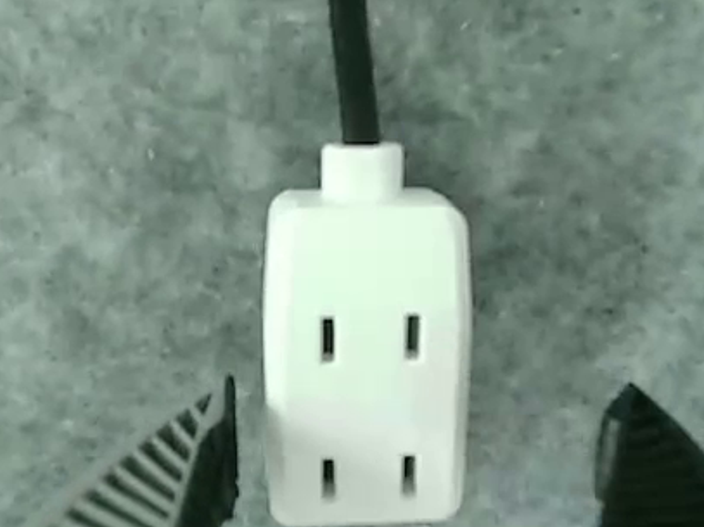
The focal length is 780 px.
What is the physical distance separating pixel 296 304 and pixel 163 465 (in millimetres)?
28

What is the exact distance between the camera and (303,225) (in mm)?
108

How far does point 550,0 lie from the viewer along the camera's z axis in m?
0.122

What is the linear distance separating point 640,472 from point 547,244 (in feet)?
0.143

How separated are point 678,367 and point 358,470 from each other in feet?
0.210

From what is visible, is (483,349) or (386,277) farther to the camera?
(483,349)

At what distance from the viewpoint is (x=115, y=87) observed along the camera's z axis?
116 mm

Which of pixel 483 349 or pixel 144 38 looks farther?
pixel 483 349

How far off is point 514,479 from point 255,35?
91 mm

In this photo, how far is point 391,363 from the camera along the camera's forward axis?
0.372 feet

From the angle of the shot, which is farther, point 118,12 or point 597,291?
point 597,291

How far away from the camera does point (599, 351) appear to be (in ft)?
0.460

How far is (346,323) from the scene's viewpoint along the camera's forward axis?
4.38 inches

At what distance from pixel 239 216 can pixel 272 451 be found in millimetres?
37

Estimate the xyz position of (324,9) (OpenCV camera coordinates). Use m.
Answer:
(-0.004, -0.038, 0.117)

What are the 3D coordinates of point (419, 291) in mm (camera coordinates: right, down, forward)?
(10, 4, 111)

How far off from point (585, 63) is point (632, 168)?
0.064 ft

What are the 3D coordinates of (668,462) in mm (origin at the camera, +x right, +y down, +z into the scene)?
(41, 26, 103)

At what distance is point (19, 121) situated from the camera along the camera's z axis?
11.5 cm

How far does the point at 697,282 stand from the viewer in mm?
139

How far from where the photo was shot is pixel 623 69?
12.6 centimetres
